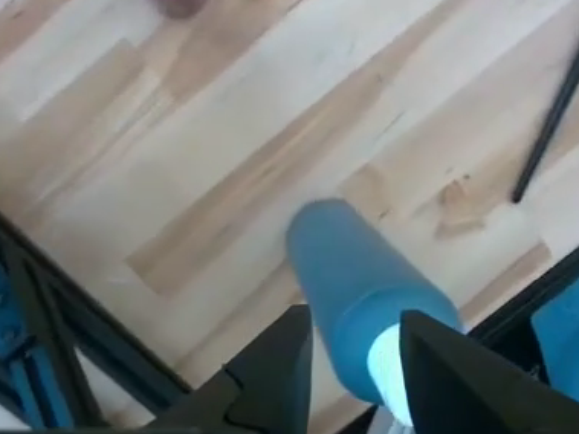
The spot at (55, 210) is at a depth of 28 cm.
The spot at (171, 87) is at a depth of 27 cm.
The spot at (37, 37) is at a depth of 25 cm.
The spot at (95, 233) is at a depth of 28 cm.
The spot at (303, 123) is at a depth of 28 cm.
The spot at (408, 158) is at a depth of 30 cm.
